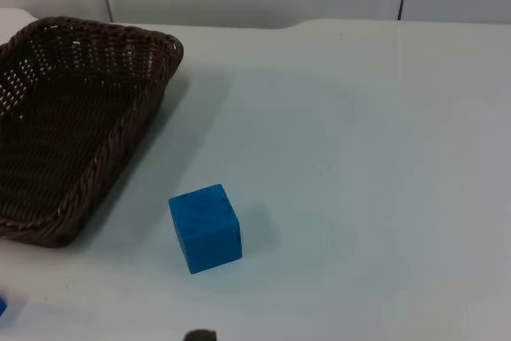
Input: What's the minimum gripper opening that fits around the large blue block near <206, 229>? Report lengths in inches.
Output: Roughly 2.0 inches.
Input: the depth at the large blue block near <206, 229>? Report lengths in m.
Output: I'd say 0.440 meters.
